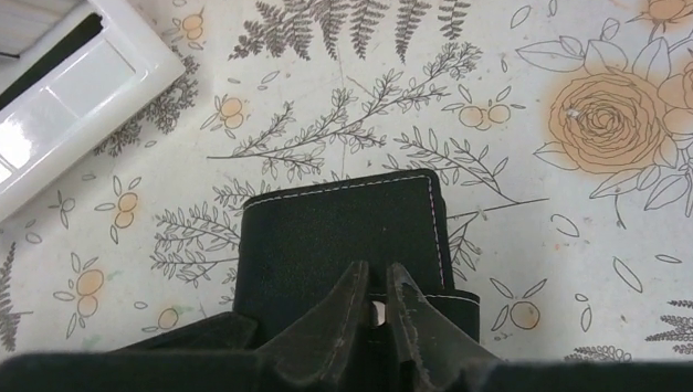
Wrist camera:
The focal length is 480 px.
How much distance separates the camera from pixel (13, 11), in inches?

10 in

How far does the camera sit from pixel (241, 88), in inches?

9 in

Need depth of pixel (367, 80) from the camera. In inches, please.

8 in

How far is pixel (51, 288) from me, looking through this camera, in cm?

21 cm

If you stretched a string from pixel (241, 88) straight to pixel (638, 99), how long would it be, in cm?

16 cm

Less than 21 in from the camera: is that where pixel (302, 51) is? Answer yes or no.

yes

